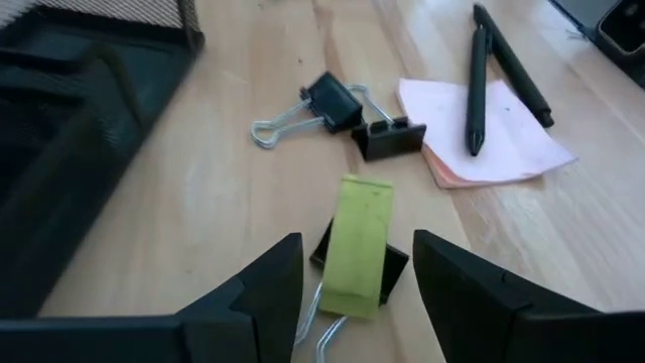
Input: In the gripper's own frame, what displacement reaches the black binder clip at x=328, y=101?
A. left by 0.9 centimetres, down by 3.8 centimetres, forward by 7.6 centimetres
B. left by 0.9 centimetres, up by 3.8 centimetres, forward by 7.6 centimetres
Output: B
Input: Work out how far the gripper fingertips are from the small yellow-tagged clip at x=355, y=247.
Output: 0.2 centimetres
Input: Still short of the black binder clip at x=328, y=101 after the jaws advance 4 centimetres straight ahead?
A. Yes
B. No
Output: A
